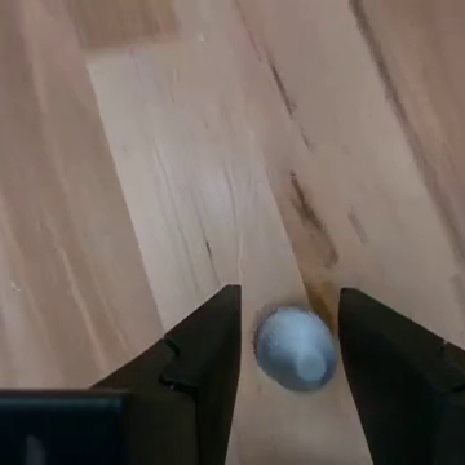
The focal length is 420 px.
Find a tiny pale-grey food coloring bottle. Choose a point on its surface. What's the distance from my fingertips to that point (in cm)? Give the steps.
Where the fingertips would meet: at (299, 309), depth ≈ 11.0 cm
Tiny pale-grey food coloring bottle: at (295, 349), depth ≈ 8.6 cm
Ahead = object depth - fingertip depth = 8.6 - 11.0 = -2.4 cm
Right of the fingertips ≈ -0.3 cm
Down from the fingertips ≈ 0.4 cm
Total distance = √(ahead² + right² + down²) = √((-2.4)² + (-0.3)² + 0.4²) = 2.5 cm
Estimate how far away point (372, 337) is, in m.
0.085
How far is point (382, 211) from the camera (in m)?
0.132
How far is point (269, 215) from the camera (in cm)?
13.0
